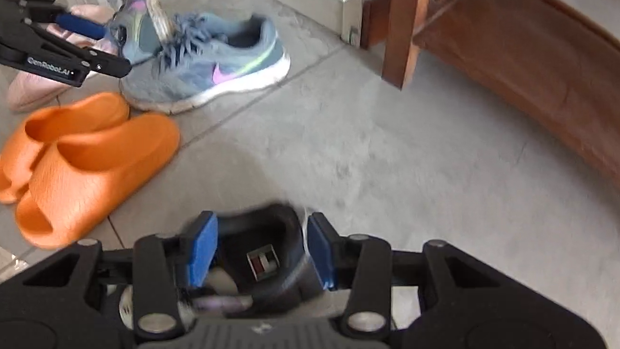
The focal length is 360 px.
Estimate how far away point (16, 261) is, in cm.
37.0
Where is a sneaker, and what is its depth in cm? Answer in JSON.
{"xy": [215, 57], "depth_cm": 45.1}
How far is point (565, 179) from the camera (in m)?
0.34
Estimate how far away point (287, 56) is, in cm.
52.1
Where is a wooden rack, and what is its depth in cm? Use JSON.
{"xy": [487, 23], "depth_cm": 40.6}
